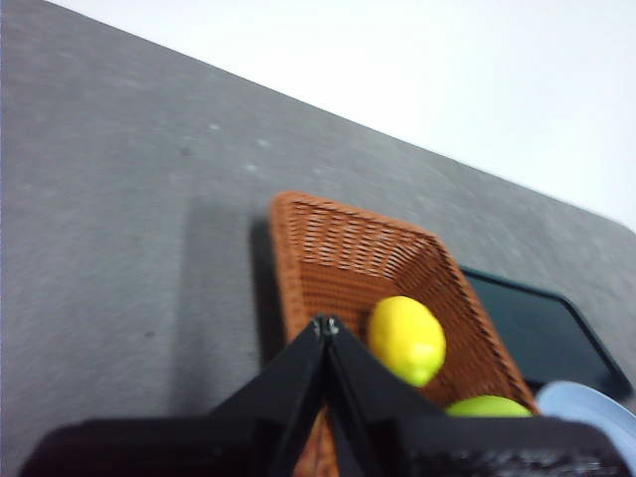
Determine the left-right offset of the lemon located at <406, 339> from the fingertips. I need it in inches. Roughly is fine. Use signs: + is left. -2
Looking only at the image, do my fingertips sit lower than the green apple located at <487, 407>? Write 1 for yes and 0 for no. 0
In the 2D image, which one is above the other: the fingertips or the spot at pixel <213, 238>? the spot at pixel <213, 238>
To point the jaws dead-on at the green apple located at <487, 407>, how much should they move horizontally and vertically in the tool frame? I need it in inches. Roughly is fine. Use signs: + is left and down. [-4, 5]
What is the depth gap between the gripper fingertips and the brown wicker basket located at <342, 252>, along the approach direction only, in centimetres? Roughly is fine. 29
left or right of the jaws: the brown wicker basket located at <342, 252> right
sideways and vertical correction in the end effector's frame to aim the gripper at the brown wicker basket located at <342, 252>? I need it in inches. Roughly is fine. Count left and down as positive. [-1, 4]
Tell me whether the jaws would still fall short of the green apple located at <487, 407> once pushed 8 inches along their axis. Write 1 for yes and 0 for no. 0
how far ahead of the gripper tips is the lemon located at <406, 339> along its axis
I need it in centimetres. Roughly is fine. 17
